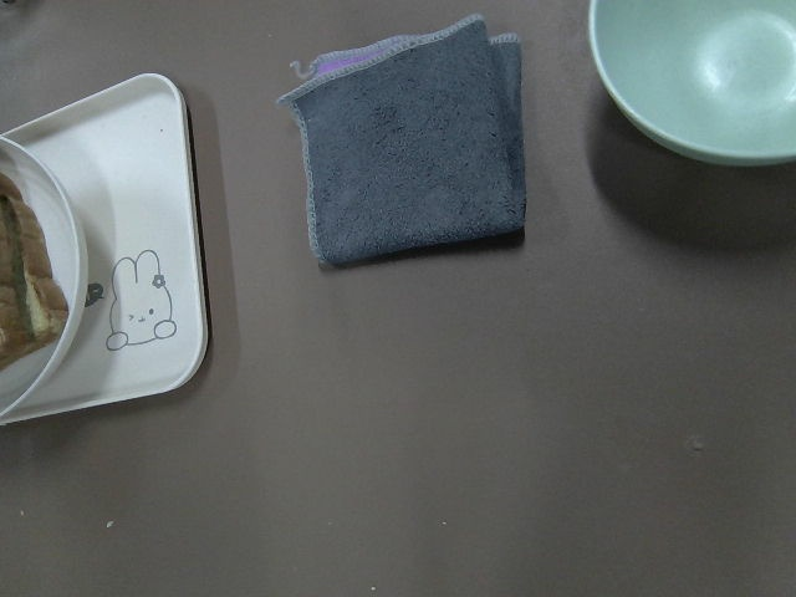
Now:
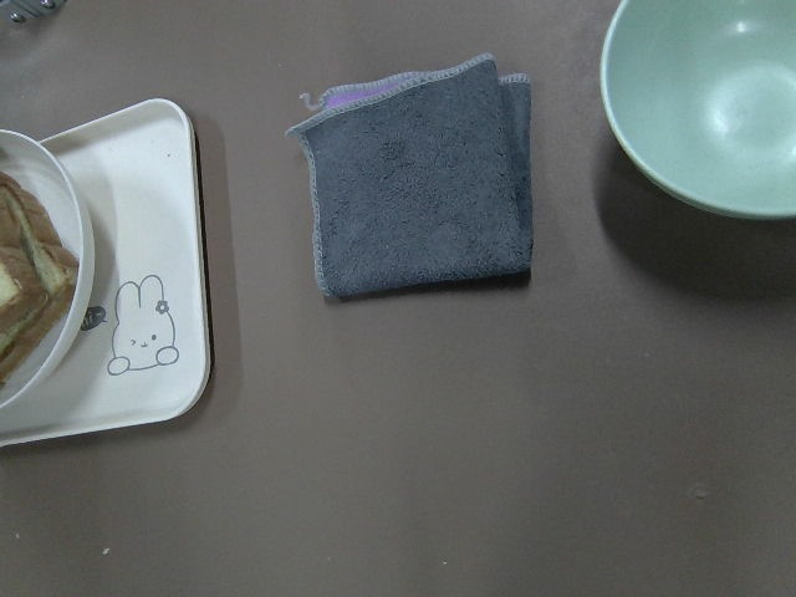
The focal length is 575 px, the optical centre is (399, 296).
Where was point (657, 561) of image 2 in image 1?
[655, 513]
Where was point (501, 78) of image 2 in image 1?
[491, 39]
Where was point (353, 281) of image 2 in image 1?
[348, 247]
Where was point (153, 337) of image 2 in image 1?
[150, 312]
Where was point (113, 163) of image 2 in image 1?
[106, 141]
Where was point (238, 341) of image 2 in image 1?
[235, 312]
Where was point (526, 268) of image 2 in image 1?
[519, 227]
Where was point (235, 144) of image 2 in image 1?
[227, 116]
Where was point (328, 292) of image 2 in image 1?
[323, 259]
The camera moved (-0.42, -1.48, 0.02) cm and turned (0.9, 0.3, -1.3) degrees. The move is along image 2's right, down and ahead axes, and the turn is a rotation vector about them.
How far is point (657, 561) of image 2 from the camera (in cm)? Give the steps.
Match in image 1: (655, 513)
Lens distortion: small
Corrected for the turn = (655, 513) rotated by (-0.9, -0.3, 1.3) degrees = (648, 529)
Disparity in y = 529 − 561 = -32 px
Pixels from centre = 529 − 296 = 233 px
Depth = (focal length × move down − pixels from centre × move ahead) ÷ disparity = (575 × (-1.48) − 233 × 0.02) ÷ (-32) = (-851 − 4.66) ÷ (-32) = -855.66 ÷ (-32) = 26.7 cm
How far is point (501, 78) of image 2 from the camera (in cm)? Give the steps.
Match in image 1: (491, 39)
Lens distortion: small
Corrected for the turn = (491, 39) rotated by (-0.9, -0.3, 1.3) degrees = (493, 52)
Disparity in y = 52 − 78 = -26 px
Pixels from centre = 52 − 296 = -244 px
Depth = (focal length × move down − pixels from centre × move ahead) ÷ disparity = (575 × (-1.48) − (-244) × 0.02) ÷ (-26) = (-851 − (-4.88)) ÷ (-26) = -846.12 ÷ (-26) = 32.5 cm
